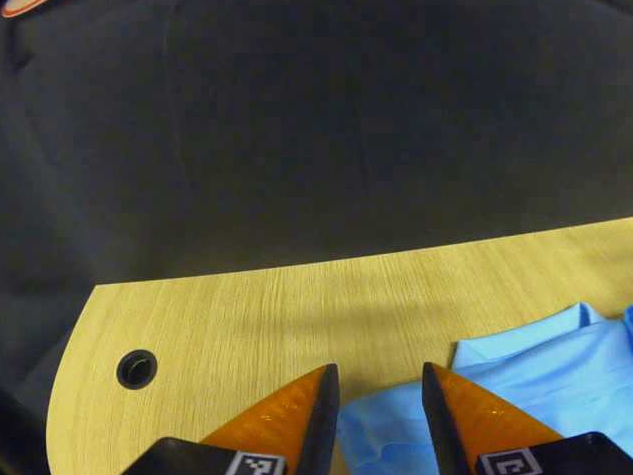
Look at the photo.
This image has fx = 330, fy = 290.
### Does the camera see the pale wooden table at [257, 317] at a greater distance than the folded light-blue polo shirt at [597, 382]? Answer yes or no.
Yes.

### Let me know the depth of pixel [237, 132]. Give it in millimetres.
Around 217 mm.

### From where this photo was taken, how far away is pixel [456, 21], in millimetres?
Around 146 mm.

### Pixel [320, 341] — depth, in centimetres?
Around 28.1 cm.

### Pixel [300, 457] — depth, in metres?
Around 0.073 m.

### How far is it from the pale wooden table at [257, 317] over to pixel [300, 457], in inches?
Around 9.8 in.

